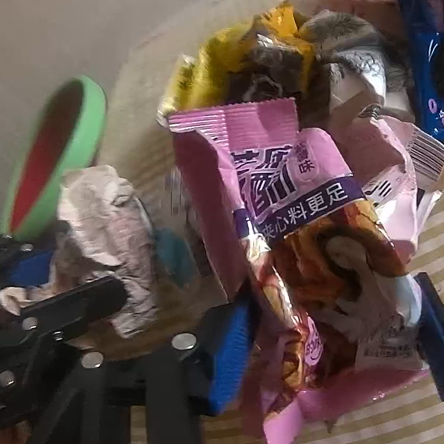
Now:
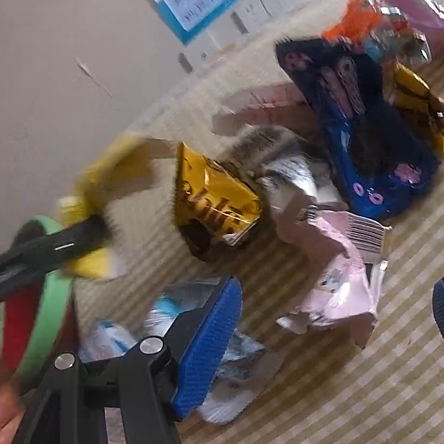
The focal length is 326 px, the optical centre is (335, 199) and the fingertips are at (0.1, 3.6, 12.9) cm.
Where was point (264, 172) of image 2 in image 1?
[333, 58]
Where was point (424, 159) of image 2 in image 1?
out of view
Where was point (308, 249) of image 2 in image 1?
[359, 154]
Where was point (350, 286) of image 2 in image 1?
[395, 205]
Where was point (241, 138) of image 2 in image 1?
[317, 21]
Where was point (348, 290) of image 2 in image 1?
[392, 210]
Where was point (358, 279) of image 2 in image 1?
[406, 201]
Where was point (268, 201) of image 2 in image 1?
[330, 89]
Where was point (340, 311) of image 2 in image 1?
[380, 228]
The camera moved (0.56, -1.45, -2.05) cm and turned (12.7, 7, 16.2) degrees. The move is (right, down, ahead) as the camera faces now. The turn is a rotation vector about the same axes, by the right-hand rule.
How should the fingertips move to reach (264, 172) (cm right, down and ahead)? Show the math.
Same point in image 1: (333, 58)
Lens distortion: too large to triangulate
Depth by eye ≈ 18.0 cm
Right of the camera = (x − centre x) × depth ÷ focal length = (264 − 335) × 18.0 ÷ 326 = -3.9 cm
Down from the camera = (y − centre y) × depth ÷ focal length = (172 − 199) × 18.0 ÷ 326 = -1.5 cm
Offset = (right, down, depth) − fingertips = (-3.9, -1.5, 18.0) − (0.1, 3.6, 12.9) = (-4.0, -5.1, 5.1) cm
Between the fingers? no
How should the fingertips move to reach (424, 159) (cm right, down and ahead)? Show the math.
Same point in image 1: out of view, so can't triangulate
Depth by eye ≈ 18.9 cm
Right of the camera ≈ 5.3 cm
Down from the camera ≈ -2.4 cm
Offset = (right, down, depth) − fingertips = (5.3, -2.4, 18.9) − (0.1, 3.6, 12.9) = (5.2, -6.0, 6.0) cm
Between the fingers? no
